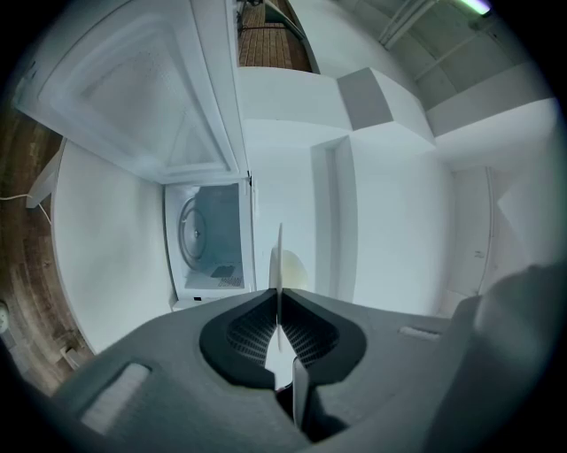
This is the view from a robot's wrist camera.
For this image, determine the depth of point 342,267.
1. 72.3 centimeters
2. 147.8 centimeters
1. 72.3 centimeters
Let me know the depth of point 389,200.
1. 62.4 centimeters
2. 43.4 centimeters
1. 62.4 centimeters
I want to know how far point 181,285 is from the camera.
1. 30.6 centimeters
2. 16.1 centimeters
1. 30.6 centimeters
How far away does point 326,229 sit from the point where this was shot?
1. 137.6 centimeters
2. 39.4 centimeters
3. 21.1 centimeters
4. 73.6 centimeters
4. 73.6 centimeters
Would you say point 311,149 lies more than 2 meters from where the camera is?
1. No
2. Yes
1. No
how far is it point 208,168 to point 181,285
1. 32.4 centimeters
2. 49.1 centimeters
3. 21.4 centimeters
1. 32.4 centimeters
